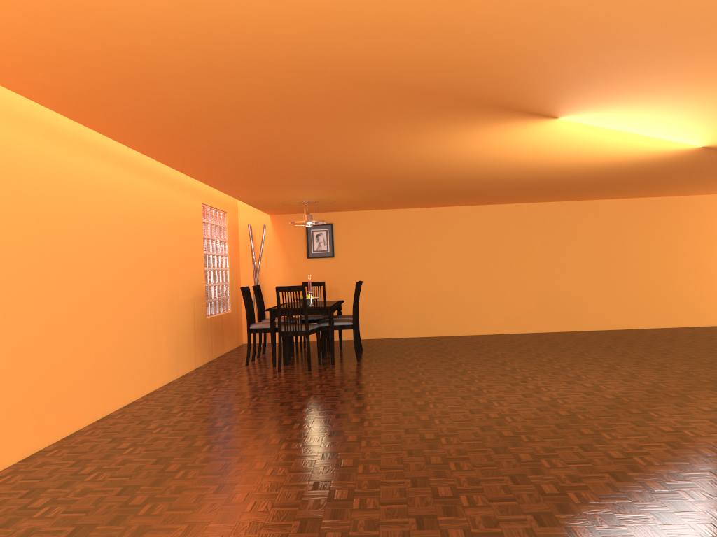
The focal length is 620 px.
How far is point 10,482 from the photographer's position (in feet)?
9.40

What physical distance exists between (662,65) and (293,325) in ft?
13.0

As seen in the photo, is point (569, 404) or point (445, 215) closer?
point (569, 404)

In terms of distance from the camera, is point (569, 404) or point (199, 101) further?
point (569, 404)

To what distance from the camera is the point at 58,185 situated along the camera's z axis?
3719 mm

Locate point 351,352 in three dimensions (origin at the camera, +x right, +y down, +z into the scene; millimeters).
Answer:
(-75, 945, 7010)

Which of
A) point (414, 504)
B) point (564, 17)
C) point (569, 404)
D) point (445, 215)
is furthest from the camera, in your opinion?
point (445, 215)

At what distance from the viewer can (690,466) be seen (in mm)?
2694

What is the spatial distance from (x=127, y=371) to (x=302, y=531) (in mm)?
2847

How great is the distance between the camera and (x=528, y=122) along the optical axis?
3.53 meters

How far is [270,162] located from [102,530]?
9.14 feet

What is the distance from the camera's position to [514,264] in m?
8.19

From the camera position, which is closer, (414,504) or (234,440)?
(414,504)

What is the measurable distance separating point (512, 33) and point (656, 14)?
459 millimetres

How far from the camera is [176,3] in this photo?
5.96 feet

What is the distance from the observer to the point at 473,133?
3.77m

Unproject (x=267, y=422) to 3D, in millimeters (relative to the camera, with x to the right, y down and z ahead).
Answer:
(-558, 951, 3823)

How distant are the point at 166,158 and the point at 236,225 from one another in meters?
4.10

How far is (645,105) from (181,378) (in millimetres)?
4347

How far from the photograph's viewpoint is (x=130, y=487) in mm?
2727

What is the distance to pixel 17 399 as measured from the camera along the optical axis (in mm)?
3221

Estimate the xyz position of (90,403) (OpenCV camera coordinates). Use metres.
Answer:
(-1.73, 0.87, 4.00)

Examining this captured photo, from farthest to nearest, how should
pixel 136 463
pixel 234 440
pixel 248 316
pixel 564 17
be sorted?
pixel 248 316, pixel 234 440, pixel 136 463, pixel 564 17
